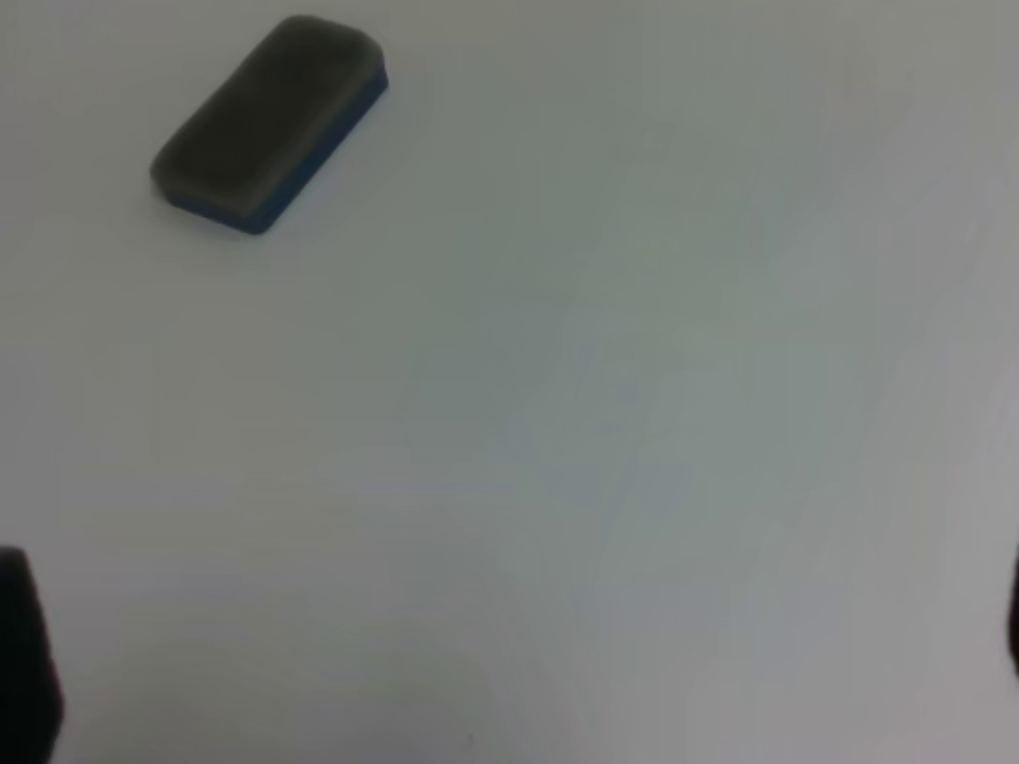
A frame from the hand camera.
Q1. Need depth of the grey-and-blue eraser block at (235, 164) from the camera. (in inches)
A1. 19.0

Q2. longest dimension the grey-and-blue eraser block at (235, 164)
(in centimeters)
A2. 11.2

